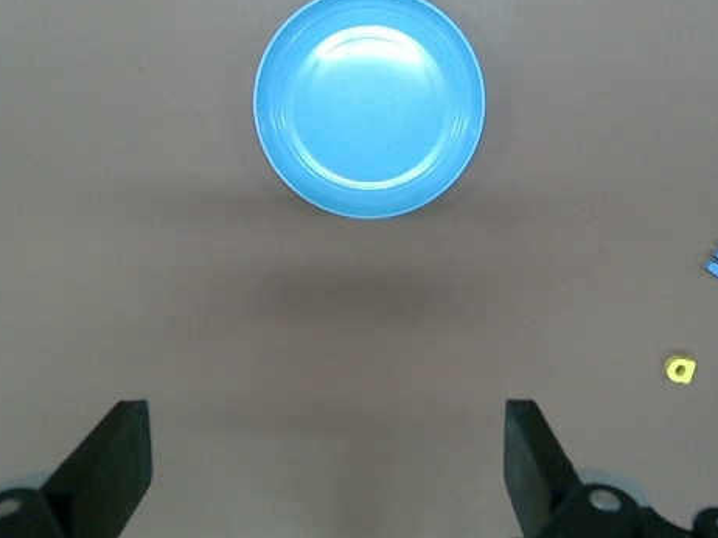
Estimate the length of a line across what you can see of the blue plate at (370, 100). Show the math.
Real size: about 19.7 cm
Opposite edges: (254, 103), (484, 103)
Size in pixels = 484 - 254 = 230 px
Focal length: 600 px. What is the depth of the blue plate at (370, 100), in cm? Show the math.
Depth = focal length * real size / size in pixels = 600 * 19.7 / 230 = 51.4 cm
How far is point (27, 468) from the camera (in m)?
0.60
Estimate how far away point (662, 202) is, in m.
0.55
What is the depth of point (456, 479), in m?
0.61
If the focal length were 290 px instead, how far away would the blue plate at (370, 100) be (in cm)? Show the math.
Depth = focal length * real size / size in pixels = 290 * 19.7 / 230 = 24.8 cm
